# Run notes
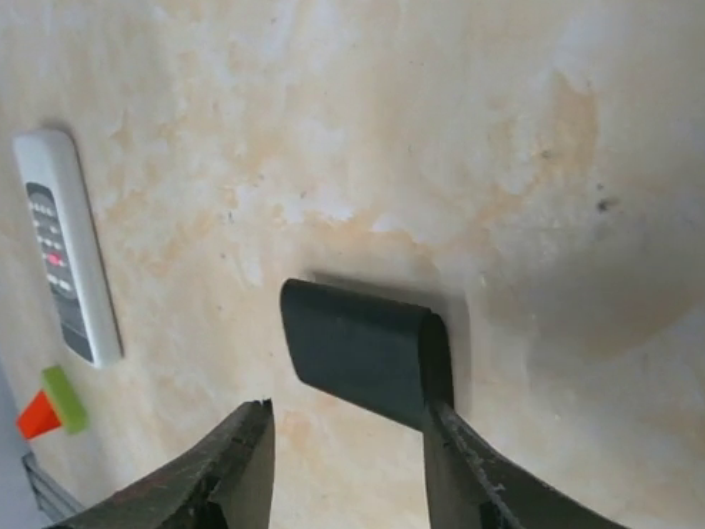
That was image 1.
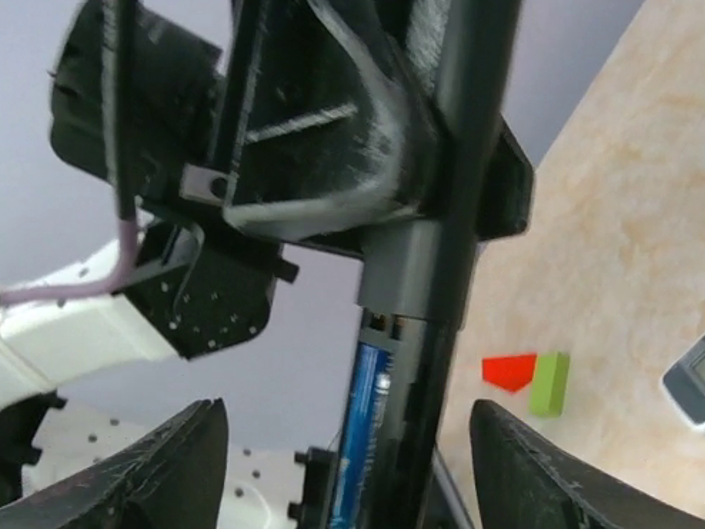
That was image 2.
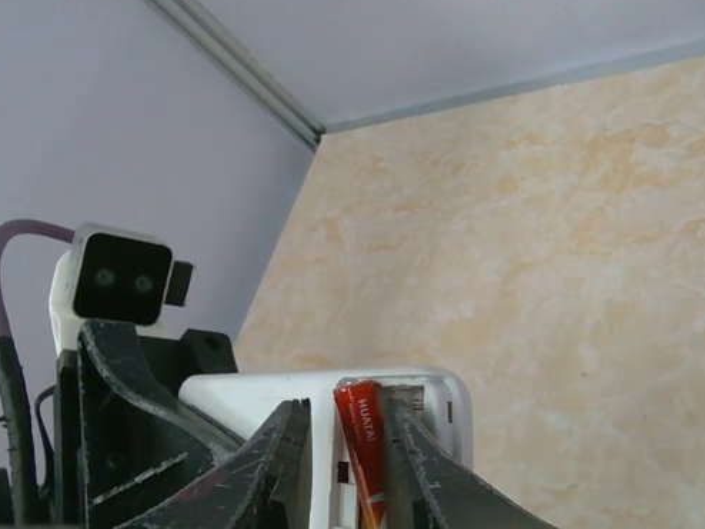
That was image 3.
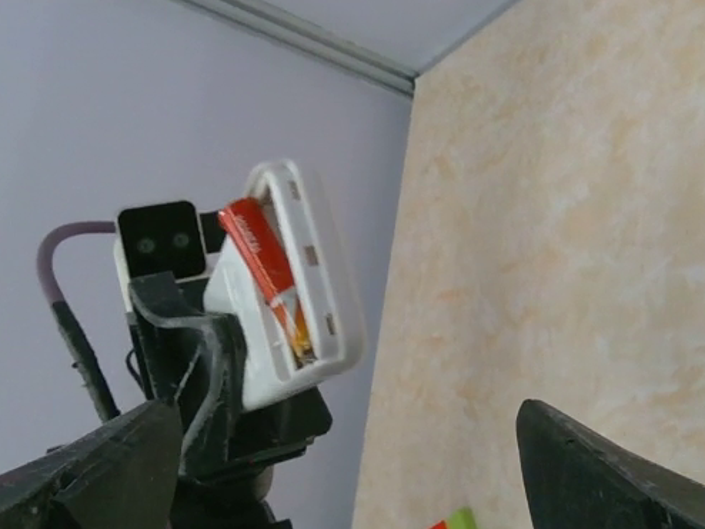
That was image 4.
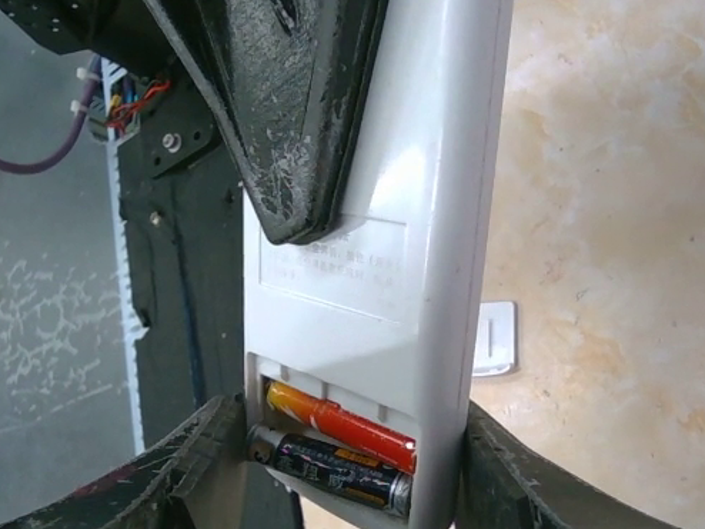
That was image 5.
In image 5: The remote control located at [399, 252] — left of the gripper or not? No.
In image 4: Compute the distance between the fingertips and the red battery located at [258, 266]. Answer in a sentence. The gap between the jaw tips and the red battery located at [258, 266] is about 0.043 metres.
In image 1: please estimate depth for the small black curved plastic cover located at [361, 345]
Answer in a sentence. Along the camera's viewing axis, the small black curved plastic cover located at [361, 345] is 0.180 metres out.
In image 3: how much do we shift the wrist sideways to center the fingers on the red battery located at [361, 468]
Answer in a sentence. The side-to-side move that centers the gripper on the red battery located at [361, 468] is 0.004 metres right.
